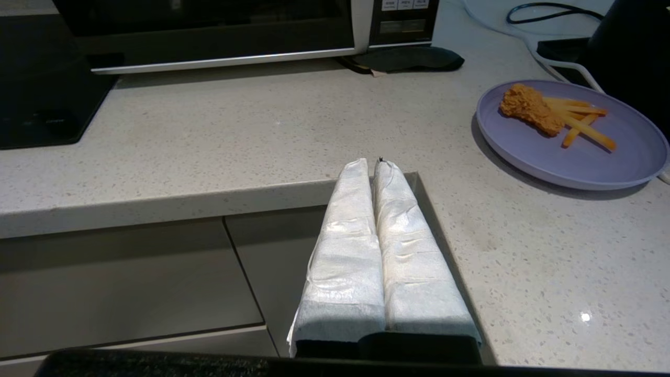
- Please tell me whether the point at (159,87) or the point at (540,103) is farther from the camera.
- The point at (159,87).
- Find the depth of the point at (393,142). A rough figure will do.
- 15 inches.
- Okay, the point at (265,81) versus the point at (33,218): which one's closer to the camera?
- The point at (33,218).
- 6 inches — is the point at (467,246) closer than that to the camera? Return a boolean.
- False
